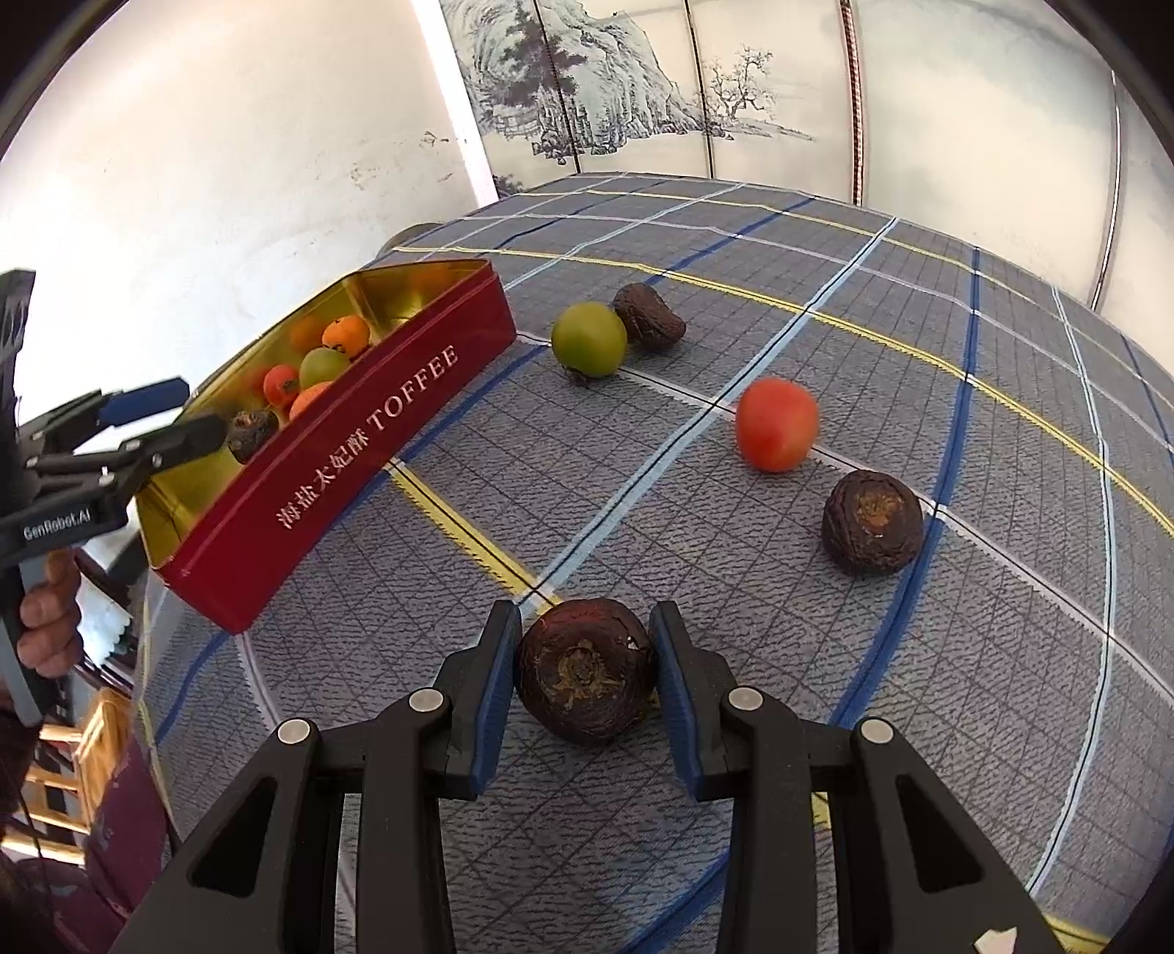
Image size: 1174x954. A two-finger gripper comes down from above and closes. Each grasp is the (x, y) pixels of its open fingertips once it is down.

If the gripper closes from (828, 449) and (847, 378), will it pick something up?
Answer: No

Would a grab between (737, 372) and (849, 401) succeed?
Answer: No

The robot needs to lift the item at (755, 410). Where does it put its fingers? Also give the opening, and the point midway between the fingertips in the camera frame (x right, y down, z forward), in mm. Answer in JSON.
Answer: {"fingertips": [[707, 432], [840, 458]], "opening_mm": 53, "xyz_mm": [71, -21, 158]}

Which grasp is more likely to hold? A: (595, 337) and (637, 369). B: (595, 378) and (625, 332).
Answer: A

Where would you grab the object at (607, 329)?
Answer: [[537, 370], [706, 333]]

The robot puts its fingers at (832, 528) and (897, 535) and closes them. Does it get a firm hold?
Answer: No

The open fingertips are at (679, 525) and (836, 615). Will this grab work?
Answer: No

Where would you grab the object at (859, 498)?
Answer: [[795, 497], [936, 580]]

